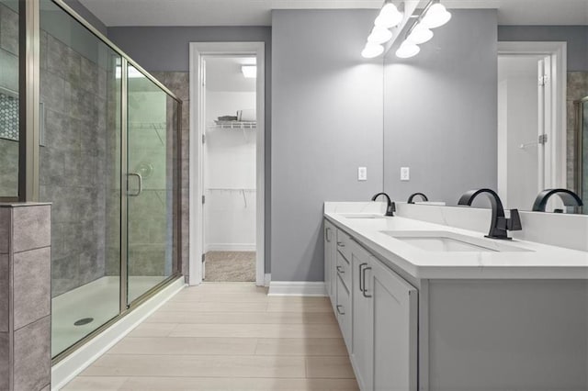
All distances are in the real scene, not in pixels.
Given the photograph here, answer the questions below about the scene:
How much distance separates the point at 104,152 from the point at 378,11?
2.50 m

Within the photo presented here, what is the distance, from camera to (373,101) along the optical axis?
2.88m

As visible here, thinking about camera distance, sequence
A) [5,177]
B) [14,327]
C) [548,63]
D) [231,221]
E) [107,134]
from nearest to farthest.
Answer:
[548,63]
[14,327]
[5,177]
[107,134]
[231,221]

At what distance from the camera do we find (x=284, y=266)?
2.90 m

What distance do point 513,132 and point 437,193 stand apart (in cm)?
77

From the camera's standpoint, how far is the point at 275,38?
2.90m

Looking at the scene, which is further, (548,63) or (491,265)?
(548,63)

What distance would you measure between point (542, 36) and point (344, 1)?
2.06 m

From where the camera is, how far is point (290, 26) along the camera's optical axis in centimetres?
290

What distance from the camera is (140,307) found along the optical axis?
235 centimetres

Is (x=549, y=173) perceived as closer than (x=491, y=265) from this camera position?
No

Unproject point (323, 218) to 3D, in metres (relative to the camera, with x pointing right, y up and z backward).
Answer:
(0.26, -0.20, -2.87)

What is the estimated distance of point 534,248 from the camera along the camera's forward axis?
958mm

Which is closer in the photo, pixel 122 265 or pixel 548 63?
pixel 548 63

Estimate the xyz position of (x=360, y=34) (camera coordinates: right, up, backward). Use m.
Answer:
(0.58, 1.41, -2.88)

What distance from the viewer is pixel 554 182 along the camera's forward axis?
100 cm

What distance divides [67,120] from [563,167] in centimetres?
246

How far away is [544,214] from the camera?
41.0 inches

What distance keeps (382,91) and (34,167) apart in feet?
8.25

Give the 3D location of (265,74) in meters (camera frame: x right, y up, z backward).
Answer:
(-0.27, 1.17, -3.18)

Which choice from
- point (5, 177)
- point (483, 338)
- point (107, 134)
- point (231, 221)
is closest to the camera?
point (483, 338)

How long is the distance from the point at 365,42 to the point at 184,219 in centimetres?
234

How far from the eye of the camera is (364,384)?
124cm
